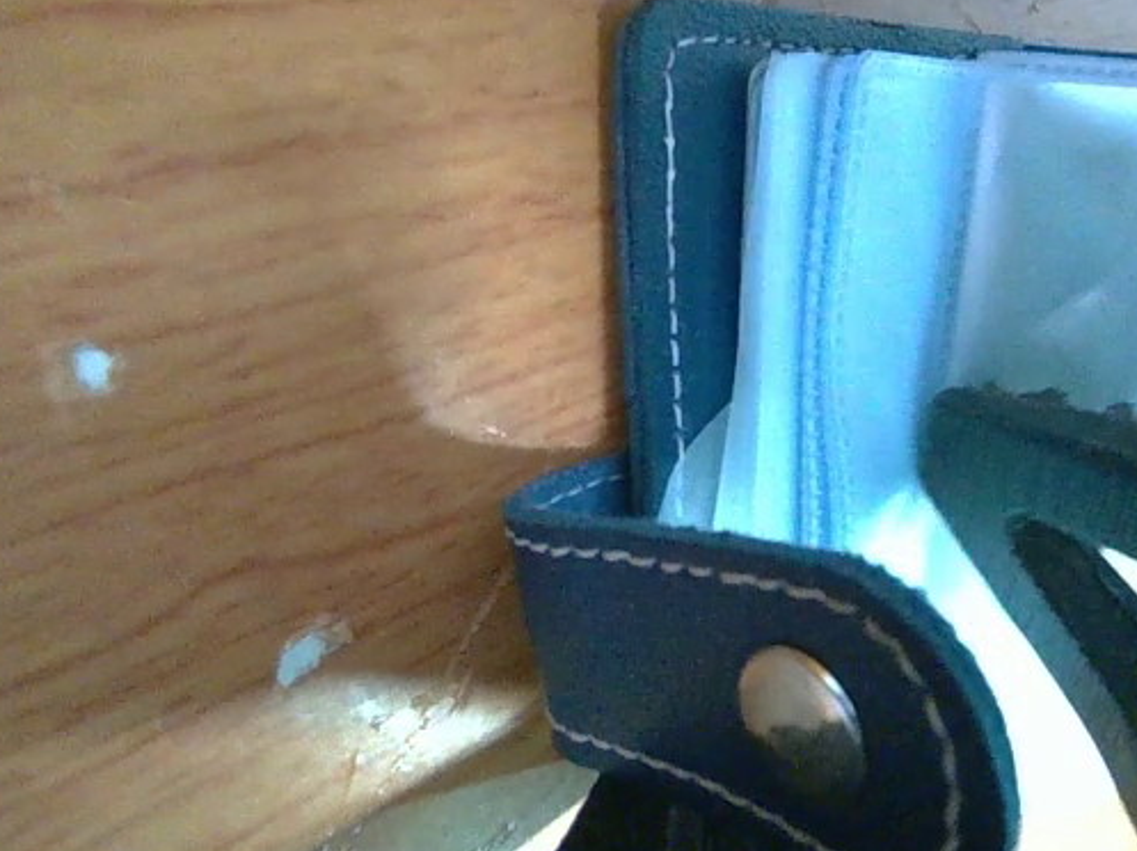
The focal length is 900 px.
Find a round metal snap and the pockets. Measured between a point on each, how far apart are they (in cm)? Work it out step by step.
Round metal snap: pixel (804, 703), depth ~ 5.7 cm
Pockets: pixel (1042, 243), depth ~ 9.7 cm
Difference across the image ~ 4.8 cm
Depth difference = 9.7 - 5.7 = 4.0 cm
Distance = sqrt(difference across the image**2 + depth difference**2) = sqrt(4.8**2 + 4.0**2) = 6.2 cm
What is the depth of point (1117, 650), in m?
0.083
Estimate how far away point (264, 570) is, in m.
0.068
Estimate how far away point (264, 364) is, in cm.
6.5
